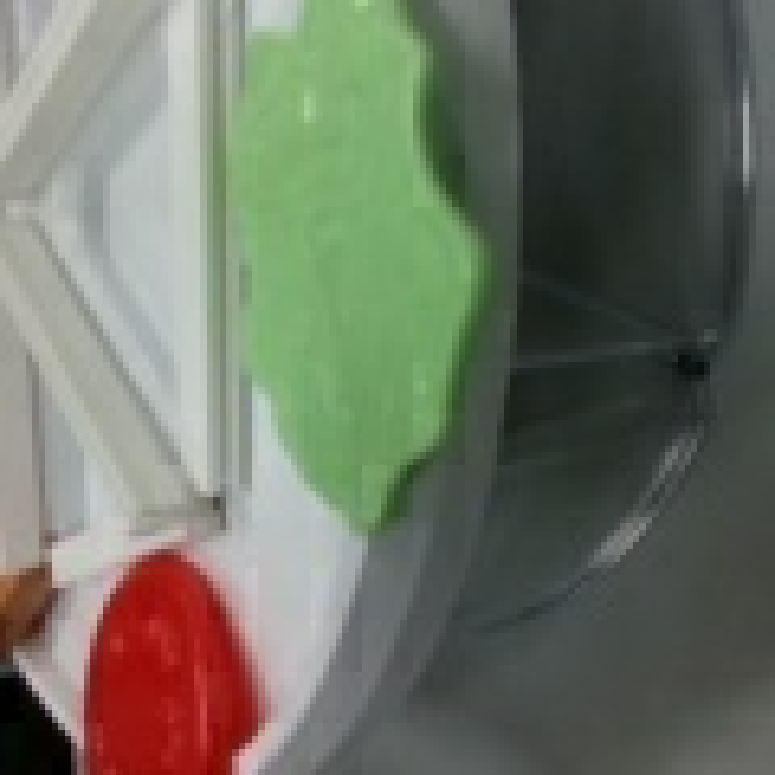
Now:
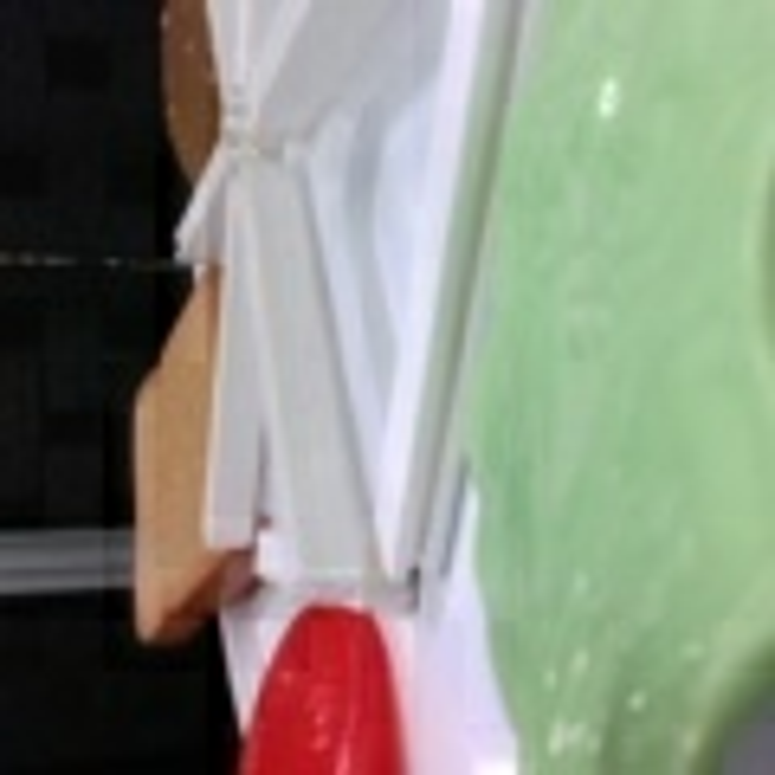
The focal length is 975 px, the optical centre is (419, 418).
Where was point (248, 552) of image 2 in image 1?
[42, 569]
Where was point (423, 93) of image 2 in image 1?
[142, 140]
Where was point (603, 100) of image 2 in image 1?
[304, 108]
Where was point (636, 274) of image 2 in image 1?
[352, 196]
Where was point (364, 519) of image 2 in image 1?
[173, 464]
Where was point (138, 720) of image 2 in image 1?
out of view
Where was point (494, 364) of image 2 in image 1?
[259, 305]
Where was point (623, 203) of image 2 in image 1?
[334, 162]
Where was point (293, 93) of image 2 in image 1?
[25, 155]
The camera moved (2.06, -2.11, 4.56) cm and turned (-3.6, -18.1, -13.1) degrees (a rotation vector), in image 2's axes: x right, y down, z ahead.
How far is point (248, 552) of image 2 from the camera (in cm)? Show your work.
In image 1: (42, 569)
Lens distortion: small
Corrected for the turn = (42, 569) rotated by (3.6, 18.1, 13.1) degrees = (351, 450)
Parallax in x = 351 - 248 = 103 px
Pixels from centre = 351 - 419 = -68 px
Depth = (focal length * move right - pixels from centre * move ahead) / parallax = (975 * 2.06 - (-68) * 4.56) / 103 = (2008.5 - (-310.08)) / 103 = 2318.58 / 103 = 22.5 cm
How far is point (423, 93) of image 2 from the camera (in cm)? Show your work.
In image 1: (142, 140)
Lens distortion: small
Corrected for the turn = (142, 140) rotated by (3.6, 18.1, 13.1) degrees = (528, 61)
Parallax in x = 528 - 423 = 105 px
Pixels from centre = 528 - 419 = 109 px
Depth = (focal length * move right - pixels from centre * move ahead) / parallax = (975 * 2.06 - 109 * 4.56) / 105 = (2008.5 - 497.04) / 105 = 1511.46 / 105 = 14.4 cm
